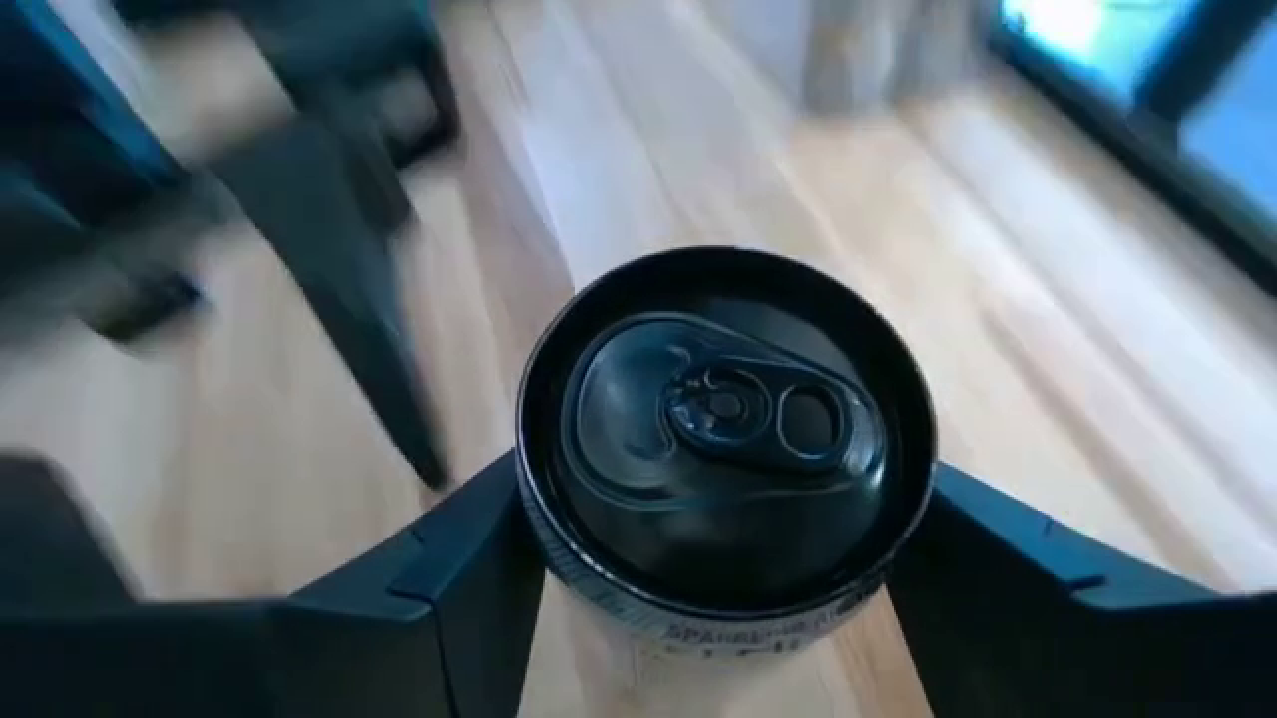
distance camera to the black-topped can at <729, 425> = 9.0 cm
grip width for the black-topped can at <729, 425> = 5.7 cm
